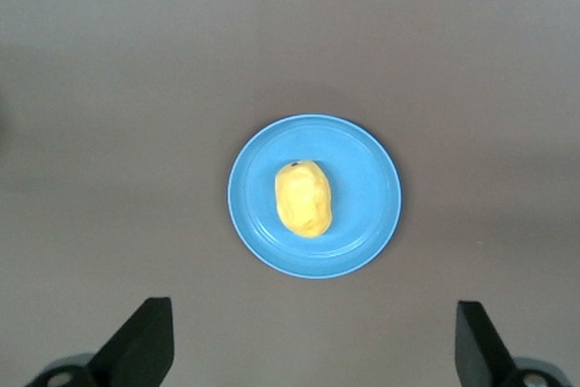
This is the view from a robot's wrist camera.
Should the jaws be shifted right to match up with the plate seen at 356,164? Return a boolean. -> True
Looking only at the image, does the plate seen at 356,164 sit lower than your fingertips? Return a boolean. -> False.
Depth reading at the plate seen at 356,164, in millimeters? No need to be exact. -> 560 mm.
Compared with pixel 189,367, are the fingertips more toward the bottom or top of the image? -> Top.
